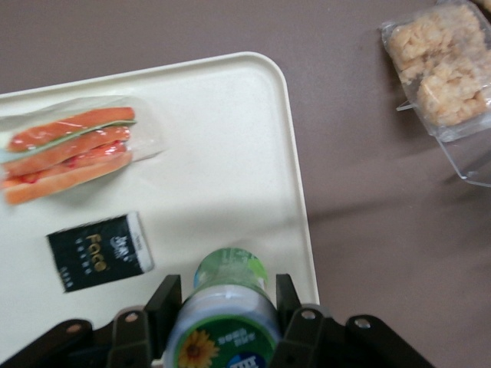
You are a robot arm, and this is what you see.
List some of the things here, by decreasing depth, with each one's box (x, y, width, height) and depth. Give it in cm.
white tray: [0, 53, 318, 309]; 27.1 cm
clear plastic stand: [396, 101, 95, 86]; 27.1 cm
dark green packet: [47, 212, 106, 80]; 24.8 cm
wrapped sandwich: [0, 97, 137, 108]; 19.1 cm

